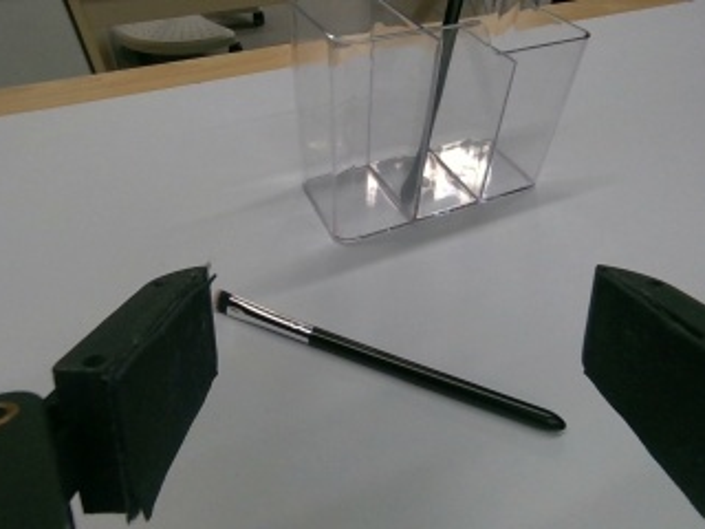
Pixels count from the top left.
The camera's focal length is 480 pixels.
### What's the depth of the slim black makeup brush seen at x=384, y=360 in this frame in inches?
7.5

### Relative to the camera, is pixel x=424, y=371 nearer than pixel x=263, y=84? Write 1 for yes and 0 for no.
1

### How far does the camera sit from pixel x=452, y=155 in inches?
9.1

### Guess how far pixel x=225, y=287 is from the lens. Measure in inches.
8.8

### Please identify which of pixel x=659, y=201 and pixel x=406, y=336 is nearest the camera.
pixel x=406, y=336

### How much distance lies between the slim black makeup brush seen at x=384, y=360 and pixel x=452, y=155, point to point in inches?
4.1

